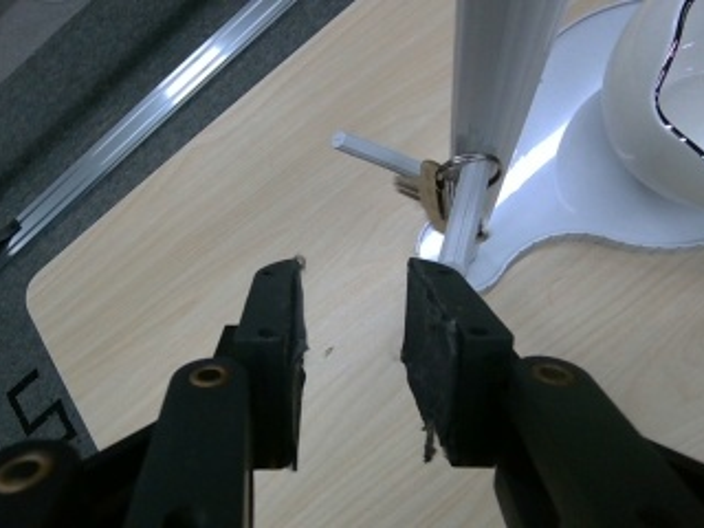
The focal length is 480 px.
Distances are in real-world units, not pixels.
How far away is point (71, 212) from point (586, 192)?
1.13 meters

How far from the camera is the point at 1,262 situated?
1.07 metres

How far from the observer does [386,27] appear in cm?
37.0

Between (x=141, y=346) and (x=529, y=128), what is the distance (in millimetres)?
318

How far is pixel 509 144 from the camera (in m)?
0.13

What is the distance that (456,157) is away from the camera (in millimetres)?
142

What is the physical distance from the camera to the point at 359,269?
338 millimetres

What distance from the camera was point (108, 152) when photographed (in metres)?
1.08

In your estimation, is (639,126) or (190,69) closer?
(639,126)

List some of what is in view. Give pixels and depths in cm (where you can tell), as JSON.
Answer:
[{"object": "metal floor rail", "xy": [137, 122], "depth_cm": 108.9}, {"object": "thin peg", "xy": [372, 150], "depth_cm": 18.6}, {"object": "post", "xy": [498, 67], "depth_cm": 9.3}, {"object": "ring", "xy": [445, 185]}]

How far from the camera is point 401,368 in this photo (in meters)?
0.32

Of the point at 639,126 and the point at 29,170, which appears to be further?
the point at 29,170

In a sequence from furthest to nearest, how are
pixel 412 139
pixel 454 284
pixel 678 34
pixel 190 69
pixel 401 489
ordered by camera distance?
pixel 190 69, pixel 412 139, pixel 401 489, pixel 678 34, pixel 454 284

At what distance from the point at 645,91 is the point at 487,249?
119 mm

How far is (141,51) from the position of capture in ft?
3.76

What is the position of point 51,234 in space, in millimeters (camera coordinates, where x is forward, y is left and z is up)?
(1085, 717, 71)

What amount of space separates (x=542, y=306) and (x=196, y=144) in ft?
0.93

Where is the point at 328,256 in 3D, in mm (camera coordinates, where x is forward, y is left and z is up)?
(343, 17, 5)
